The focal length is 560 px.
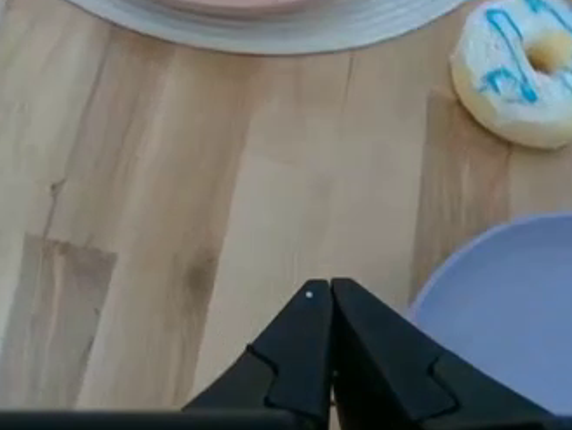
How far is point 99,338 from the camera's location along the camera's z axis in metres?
0.23

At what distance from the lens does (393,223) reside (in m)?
0.27

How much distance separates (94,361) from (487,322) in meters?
0.17

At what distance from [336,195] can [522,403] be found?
207 mm

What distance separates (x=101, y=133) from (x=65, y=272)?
66mm

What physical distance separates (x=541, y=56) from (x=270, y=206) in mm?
156

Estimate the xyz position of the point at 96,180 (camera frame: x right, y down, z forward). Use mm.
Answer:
(-85, -16, 253)

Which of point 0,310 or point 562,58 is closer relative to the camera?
point 0,310

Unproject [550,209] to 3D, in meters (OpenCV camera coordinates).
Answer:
(0.131, -0.003, 0.280)

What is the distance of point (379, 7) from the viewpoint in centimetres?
30.2

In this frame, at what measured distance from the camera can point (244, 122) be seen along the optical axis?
10.71 inches

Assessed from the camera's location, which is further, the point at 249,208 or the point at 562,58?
the point at 562,58

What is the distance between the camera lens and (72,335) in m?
0.23

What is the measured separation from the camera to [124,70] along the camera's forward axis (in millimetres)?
272

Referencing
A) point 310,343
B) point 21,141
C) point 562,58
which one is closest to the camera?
point 310,343

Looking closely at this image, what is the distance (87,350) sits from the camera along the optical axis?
0.753 ft

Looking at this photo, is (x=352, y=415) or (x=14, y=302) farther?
(x=14, y=302)

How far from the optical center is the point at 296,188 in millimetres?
265

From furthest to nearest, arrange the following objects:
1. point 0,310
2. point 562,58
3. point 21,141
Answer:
point 562,58 → point 21,141 → point 0,310

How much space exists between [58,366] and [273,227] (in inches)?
4.22

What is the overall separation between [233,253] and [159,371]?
0.193 ft

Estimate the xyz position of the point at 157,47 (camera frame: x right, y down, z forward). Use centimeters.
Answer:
(-6.4, -8.3, 27.8)

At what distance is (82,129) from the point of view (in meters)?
0.26
